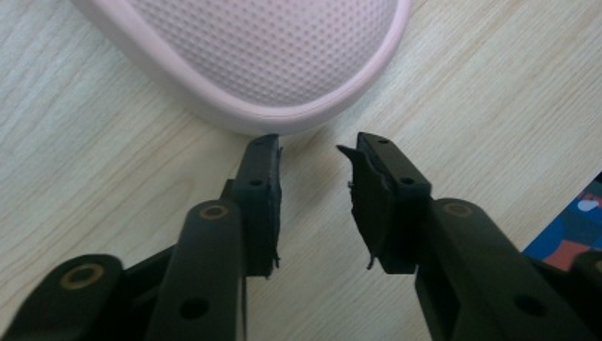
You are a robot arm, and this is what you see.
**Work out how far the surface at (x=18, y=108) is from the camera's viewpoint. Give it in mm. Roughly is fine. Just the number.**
101

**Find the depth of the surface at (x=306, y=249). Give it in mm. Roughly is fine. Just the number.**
127

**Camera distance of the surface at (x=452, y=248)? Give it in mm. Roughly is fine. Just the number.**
63

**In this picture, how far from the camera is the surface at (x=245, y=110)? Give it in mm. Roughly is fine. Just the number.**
90

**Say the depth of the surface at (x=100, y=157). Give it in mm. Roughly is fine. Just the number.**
107

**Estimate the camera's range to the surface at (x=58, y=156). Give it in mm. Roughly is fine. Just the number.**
105

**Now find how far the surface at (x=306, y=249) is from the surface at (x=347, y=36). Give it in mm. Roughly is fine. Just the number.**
79

